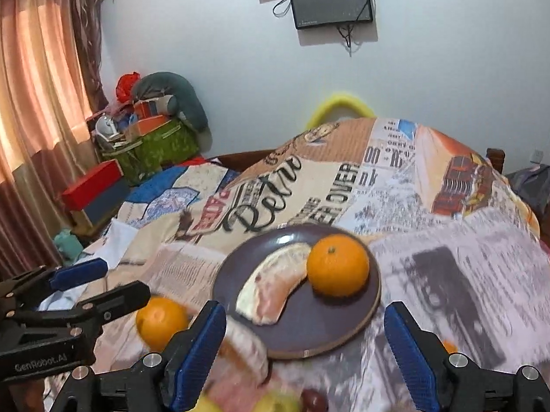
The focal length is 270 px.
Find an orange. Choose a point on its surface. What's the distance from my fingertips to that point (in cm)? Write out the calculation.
Where the fingertips would meet: at (305, 314), depth ≈ 12.9 cm
Orange: at (338, 262), depth ≈ 26.5 cm
Forward = object depth − fingertip depth = 26.5 − 12.9 = 13.6 cm
Right of the fingertips ≈ 3.4 cm
Down from the fingertips ≈ -1.4 cm
Straight-line distance = √(forward² + right² + down²) = √(13.6² + 3.4² + (-1.4)²) = 14.1 cm
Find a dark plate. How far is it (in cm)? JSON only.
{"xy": [314, 325], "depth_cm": 26.6}
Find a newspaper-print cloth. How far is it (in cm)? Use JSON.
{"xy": [477, 280], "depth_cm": 27.4}
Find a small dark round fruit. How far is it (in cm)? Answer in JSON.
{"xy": [314, 401], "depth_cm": 19.2}
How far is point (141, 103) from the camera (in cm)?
132.1
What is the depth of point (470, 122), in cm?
120.6
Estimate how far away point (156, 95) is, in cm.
134.1
